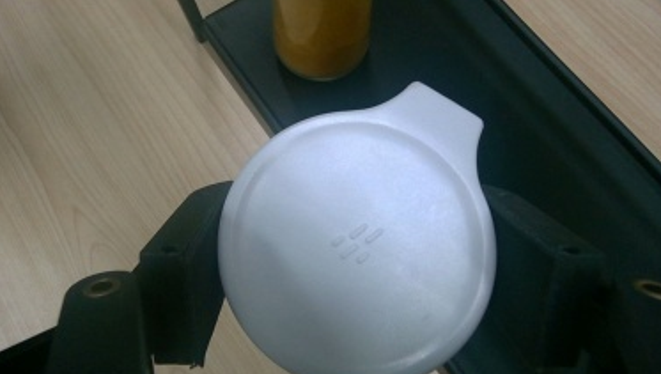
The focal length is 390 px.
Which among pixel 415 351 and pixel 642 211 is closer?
pixel 415 351

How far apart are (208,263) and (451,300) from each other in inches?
1.96

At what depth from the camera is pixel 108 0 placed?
11.91 inches

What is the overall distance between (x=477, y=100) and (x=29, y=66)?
0.344m

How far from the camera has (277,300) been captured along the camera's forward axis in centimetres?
7.9

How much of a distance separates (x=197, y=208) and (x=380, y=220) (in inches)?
1.58

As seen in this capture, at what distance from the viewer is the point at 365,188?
0.275 ft

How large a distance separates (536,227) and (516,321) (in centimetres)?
2.0

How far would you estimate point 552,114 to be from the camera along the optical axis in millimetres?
266

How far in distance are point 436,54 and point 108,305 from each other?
273 millimetres

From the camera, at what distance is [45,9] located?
30.5 cm

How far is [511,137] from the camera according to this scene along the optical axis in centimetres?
26.7

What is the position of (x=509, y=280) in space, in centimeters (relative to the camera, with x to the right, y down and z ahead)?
(3.8, 2.0, 8.3)

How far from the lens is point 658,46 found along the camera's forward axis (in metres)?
0.284

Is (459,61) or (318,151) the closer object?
(318,151)

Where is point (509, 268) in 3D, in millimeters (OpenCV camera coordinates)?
(37, 17, 82)

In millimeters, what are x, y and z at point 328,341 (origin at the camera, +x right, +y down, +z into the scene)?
(0, 31, 77)

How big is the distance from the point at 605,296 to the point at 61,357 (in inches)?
3.39

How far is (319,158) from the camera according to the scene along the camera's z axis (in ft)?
0.280

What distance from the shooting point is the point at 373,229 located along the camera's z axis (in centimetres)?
8.2

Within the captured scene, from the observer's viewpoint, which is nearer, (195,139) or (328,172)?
(328,172)
